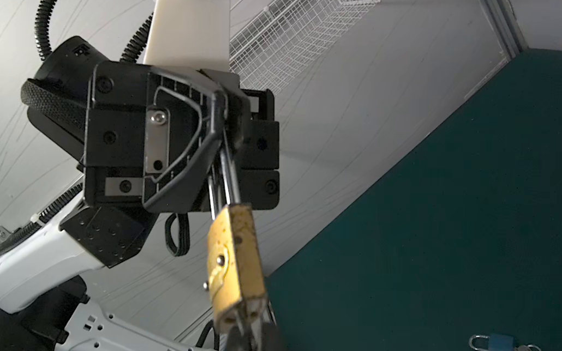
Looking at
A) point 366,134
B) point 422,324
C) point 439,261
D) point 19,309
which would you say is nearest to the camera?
point 19,309

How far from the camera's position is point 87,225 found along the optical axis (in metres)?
0.291

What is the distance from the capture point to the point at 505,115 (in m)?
0.705

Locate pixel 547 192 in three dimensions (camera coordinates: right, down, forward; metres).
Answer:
(0.378, 0.019, 0.560)

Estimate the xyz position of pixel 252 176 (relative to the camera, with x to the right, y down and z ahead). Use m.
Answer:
(-0.016, -0.001, 0.206)

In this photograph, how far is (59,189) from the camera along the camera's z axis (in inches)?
26.54

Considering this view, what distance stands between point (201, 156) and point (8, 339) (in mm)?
418

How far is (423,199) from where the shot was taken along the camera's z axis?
2.275 ft

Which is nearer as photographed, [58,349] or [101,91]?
[101,91]

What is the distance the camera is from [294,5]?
656mm

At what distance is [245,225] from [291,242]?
0.748 metres

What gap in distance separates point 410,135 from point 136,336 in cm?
64.6

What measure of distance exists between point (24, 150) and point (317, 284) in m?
0.581

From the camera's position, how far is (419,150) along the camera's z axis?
788 mm

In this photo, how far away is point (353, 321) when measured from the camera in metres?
0.614

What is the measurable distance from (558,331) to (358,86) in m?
0.477

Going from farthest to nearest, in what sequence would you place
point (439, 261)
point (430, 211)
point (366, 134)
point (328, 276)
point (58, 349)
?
point (366, 134) → point (328, 276) → point (430, 211) → point (439, 261) → point (58, 349)

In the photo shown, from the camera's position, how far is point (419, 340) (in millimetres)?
534

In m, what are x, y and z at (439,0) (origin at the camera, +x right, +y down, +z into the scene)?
(0.318, -0.333, 0.739)

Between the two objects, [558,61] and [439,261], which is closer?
[439,261]

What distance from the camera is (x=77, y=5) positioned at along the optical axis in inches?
22.60

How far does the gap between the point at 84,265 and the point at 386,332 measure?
429mm

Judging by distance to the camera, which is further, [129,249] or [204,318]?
[204,318]
